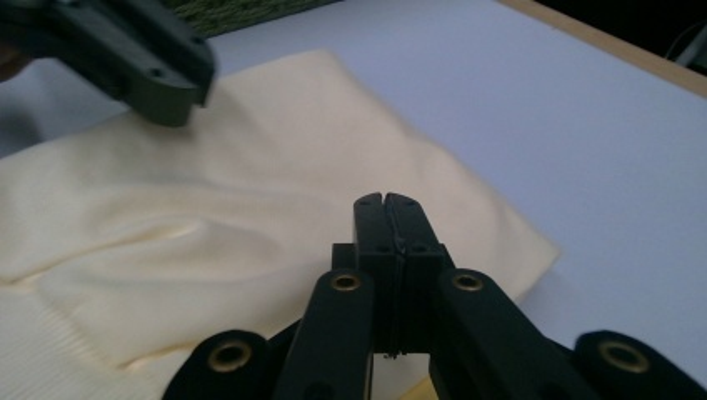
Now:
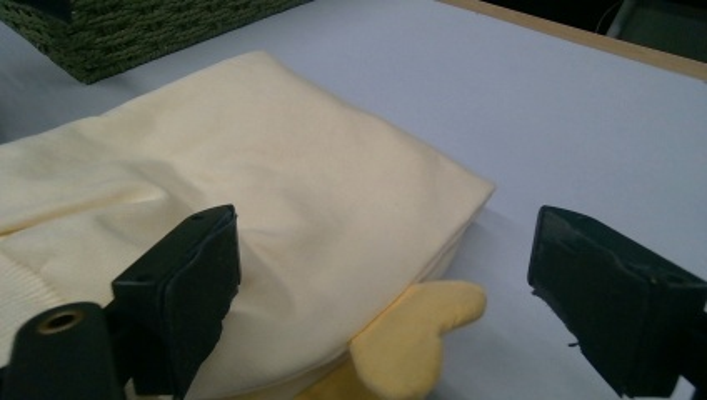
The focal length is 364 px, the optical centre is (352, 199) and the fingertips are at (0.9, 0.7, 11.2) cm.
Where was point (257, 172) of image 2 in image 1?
[313, 204]
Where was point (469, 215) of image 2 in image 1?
[534, 280]
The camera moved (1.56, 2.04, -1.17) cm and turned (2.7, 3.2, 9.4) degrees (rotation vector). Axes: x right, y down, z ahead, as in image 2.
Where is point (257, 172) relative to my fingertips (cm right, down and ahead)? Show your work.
Match in image 1: (313, 204)
Lens distortion: small
Without the rotation = (313, 204) rotated by (-2.7, -3.2, -9.4) degrees = (295, 229)
Parallax in y = 229 - 172 = 57 px
Pixels from centre = 229 - 199 = 30 px
Depth = (focal length · move down - pixels from centre · move ahead) / parallax = (364 · 2.04 - 30 · (-1.17)) / 57 = (742.56 - (-35.1)) / 57 = 777.66 / 57 = 13.6 cm
Right of the camera = (x - centre x) · depth / focal length = (257 - 352) · 13.6 / 364 = -3.5 cm
Down from the camera = (y - centre y) · depth / focal length = (172 - 199) · 13.6 / 364 = -1.0 cm
From the fingertips = (right, down, depth) - fingertips = (-3.5, -1.0, 13.6) - (0.9, 0.7, 11.2) = (-4.4, -1.7, 2.4) cm
Between the fingers? no
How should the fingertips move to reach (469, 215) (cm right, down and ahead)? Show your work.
Match in image 1: (534, 280)
Lens distortion: small
Without the rotation = (534, 280) rotated by (-2.7, -3.2, -9.4) degrees = (523, 267)
Parallax in x = 523 - 469 = 54 px
Pixels from centre = 523 - 352 = 171 px
Depth = (focal length · move right - pixels from centre · move ahead) / parallax = (364 · 1.56 - 171 · (-1.17)) / 54 = (567.84 - (-200.07)) / 54 = 767.91 / 54 = 14.2 cm
Right of the camera = (x - centre x) · depth / focal length = (469 - 352) · 14.2 / 364 = 4.6 cm
Down from the camera = (y - centre y) · depth / focal length = (215 - 199) · 14.2 / 364 = 0.6 cm
From the fingertips = (right, down, depth) - fingertips = (4.6, 0.6, 14.2) - (0.9, 0.7, 11.2) = (3.7, -0.1, 3.0) cm
Between the fingers? no
